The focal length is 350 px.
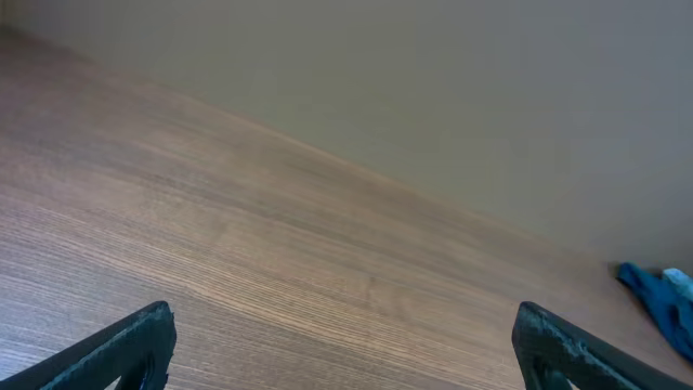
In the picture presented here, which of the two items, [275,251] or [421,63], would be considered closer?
[275,251]

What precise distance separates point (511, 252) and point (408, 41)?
0.379 m

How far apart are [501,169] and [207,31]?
0.538m

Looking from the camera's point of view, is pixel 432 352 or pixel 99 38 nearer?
pixel 432 352

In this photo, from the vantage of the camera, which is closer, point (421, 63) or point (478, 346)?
point (478, 346)

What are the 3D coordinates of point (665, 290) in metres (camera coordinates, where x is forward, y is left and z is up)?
(0.623, -0.570, -0.170)

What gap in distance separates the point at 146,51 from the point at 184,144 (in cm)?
21.6

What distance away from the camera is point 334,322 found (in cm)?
31.7

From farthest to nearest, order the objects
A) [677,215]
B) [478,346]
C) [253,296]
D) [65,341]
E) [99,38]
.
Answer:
[677,215]
[99,38]
[478,346]
[253,296]
[65,341]

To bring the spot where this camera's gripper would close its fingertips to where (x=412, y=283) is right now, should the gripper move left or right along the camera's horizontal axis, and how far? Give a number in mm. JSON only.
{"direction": "right", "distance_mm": 76}

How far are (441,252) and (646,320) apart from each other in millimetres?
398

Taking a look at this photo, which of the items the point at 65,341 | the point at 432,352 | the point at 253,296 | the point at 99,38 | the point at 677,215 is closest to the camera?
the point at 65,341

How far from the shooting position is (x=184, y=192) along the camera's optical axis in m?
0.382

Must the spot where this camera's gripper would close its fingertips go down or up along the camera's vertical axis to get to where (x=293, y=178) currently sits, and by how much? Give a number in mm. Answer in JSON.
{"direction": "up", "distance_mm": 59}

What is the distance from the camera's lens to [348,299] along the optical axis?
0.347m

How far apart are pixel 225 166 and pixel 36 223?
0.687 ft

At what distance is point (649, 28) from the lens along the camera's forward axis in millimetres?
494

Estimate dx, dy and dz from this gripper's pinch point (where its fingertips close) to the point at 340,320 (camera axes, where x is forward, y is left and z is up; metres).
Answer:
(0.226, 0.005, -0.080)

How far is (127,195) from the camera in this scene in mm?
345

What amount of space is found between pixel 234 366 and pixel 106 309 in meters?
0.099

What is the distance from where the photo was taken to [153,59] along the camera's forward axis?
56.2 cm

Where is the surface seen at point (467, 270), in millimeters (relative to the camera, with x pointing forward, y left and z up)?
(482, -165, -102)

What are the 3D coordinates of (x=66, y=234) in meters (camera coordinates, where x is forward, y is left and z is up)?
(0.281, 0.227, -0.031)

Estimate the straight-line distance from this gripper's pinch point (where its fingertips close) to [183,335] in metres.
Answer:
0.207

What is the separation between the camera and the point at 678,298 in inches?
23.84

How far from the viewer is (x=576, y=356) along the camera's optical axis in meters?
0.070

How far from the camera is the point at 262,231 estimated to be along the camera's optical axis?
0.380m
